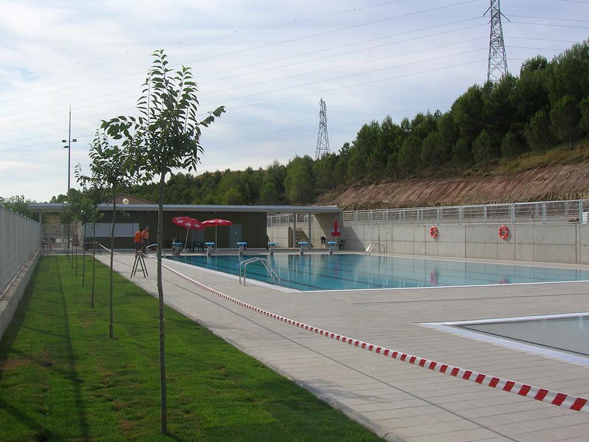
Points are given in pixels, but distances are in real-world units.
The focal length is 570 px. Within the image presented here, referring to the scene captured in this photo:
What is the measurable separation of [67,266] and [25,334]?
17.0 m

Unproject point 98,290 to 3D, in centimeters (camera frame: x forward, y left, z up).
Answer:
(1513, 519, -184)

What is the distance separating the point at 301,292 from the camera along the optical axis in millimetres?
15414

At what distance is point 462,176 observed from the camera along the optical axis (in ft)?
185

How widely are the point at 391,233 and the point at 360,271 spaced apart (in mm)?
16147

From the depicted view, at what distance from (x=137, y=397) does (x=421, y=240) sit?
3309 cm

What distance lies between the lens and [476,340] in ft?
28.7

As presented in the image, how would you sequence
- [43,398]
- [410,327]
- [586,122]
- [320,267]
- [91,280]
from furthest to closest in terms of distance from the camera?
[586,122] > [320,267] > [91,280] > [410,327] > [43,398]

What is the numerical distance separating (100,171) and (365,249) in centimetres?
3390

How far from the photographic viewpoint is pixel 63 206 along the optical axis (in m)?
25.7

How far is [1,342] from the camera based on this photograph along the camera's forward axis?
7914 mm

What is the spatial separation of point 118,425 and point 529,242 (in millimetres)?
28139

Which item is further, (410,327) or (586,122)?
(586,122)

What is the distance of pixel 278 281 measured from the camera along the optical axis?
19828 millimetres

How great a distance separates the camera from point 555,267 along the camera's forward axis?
24.8 meters

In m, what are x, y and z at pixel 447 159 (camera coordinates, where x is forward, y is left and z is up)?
(60.53, -16.24, 6.55)

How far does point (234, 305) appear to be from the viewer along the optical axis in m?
12.6

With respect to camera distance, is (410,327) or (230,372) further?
(410,327)

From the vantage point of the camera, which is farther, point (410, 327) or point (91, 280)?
point (91, 280)

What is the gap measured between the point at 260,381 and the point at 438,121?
6101 centimetres

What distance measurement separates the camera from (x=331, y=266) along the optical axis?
27.9 meters

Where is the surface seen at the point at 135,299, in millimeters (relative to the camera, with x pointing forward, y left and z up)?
(13477, 3752, -1852)

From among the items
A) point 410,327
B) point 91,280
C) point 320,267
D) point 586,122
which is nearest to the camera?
point 410,327
